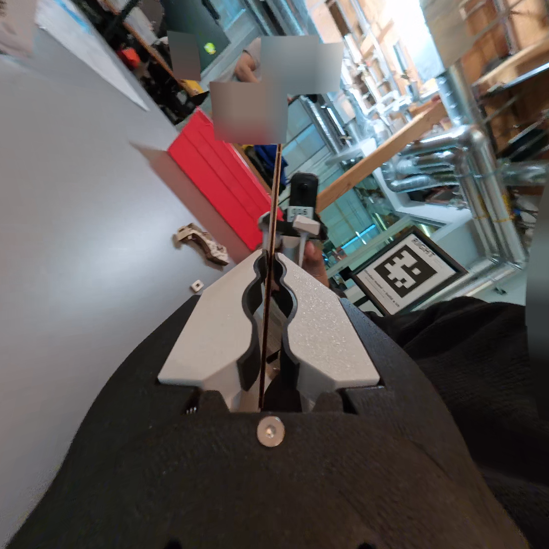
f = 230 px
the spot at (535, 157) depth estimate (mm):
2467
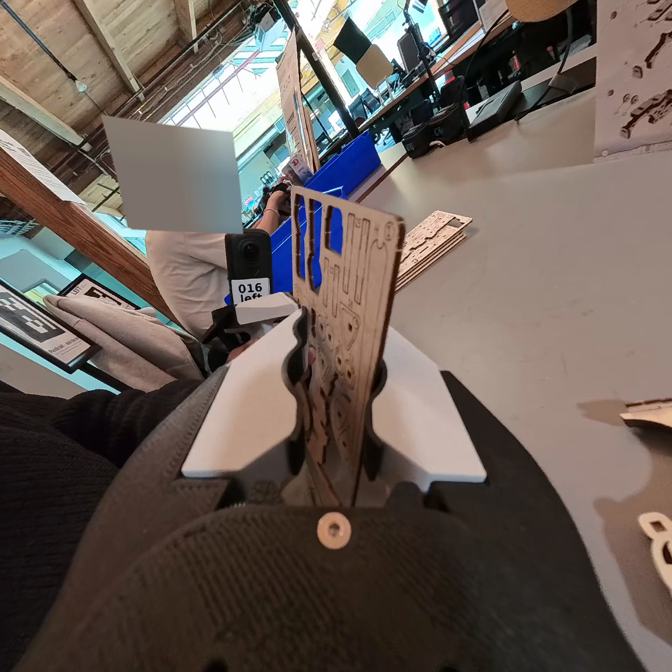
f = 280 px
the blue bin at (349, 163) depth estimate (mm):
880
